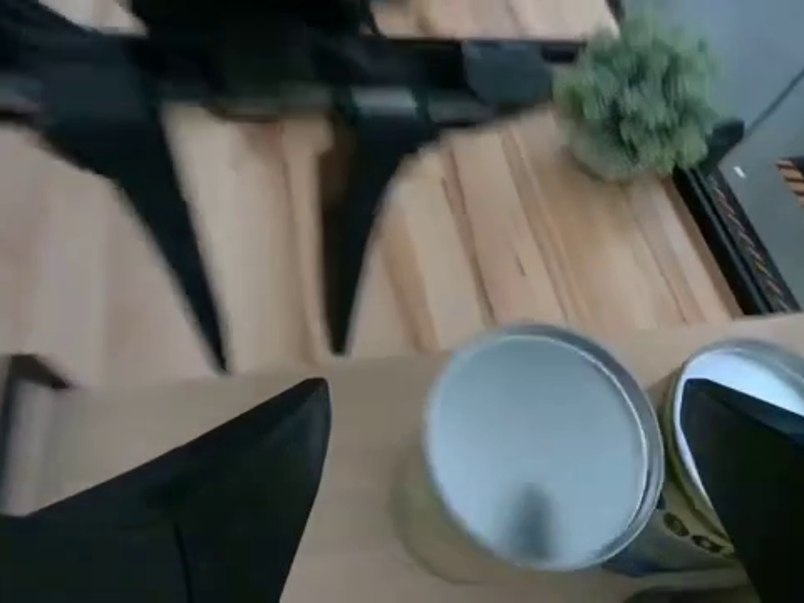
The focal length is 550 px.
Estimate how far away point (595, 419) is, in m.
0.157
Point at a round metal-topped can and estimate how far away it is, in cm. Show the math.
Location: (538, 456)
Edges: (543, 325), (543, 568)
Size in pixels = 568 - 325 = 243 px
Real size: about 6.7 cm
Depth = focal length * real size / size in pixels = 550 * 6.7 / 243 = 15.2 cm
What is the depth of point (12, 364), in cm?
18.8
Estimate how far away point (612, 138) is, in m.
0.468
